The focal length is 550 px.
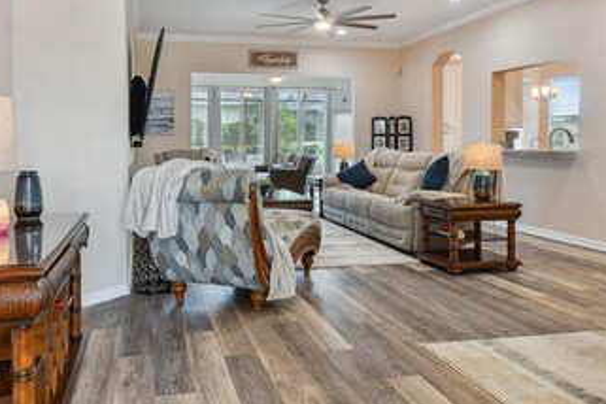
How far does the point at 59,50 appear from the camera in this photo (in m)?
3.43

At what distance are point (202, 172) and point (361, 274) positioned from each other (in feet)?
6.09

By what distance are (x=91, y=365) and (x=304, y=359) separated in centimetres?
110

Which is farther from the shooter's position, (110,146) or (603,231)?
(603,231)

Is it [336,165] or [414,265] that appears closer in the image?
[414,265]

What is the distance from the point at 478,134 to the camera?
25.8ft

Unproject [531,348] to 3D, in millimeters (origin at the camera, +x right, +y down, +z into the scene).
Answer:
(1240, 784, 3304)

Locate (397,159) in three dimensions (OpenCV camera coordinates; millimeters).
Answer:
(1132, -551, 6932)

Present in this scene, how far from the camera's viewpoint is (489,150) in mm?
5234

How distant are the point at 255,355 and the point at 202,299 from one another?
3.72 feet

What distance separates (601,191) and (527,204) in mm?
1152

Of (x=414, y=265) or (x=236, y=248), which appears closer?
(x=236, y=248)

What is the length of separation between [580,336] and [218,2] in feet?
17.8

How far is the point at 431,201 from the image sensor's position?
17.1ft

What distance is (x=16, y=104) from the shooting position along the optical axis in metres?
3.25

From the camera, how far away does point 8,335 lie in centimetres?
207

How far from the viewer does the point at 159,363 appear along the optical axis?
2904 millimetres

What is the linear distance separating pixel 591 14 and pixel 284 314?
181 inches

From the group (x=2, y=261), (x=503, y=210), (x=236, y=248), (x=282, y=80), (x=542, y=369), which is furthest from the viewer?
(x=282, y=80)

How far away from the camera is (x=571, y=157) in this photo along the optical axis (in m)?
6.28

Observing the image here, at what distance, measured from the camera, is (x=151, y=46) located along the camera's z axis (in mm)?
8410

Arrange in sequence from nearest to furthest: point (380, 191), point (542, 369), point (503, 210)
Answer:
point (542, 369) < point (503, 210) < point (380, 191)

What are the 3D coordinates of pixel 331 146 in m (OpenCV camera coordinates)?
(0.53, -1.15, 11.15)
